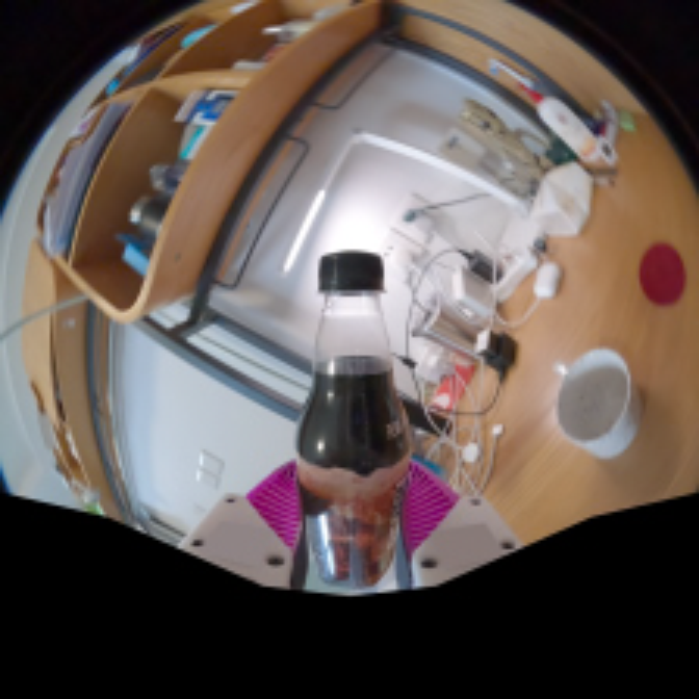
[INFO] nearer the camera, the point at (204, 251) or the dark bottle at (351, 422): the dark bottle at (351, 422)
[INFO] nearer the camera, the point at (310, 304) or the point at (170, 503): the point at (310, 304)
[INFO] nearer the camera, the point at (541, 460) or the point at (541, 357): the point at (541, 460)
